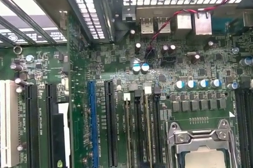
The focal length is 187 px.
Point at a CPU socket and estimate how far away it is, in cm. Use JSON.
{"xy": [204, 164], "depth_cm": 19.4}
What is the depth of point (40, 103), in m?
0.196
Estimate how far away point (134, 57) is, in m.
0.206
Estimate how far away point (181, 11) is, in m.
0.180
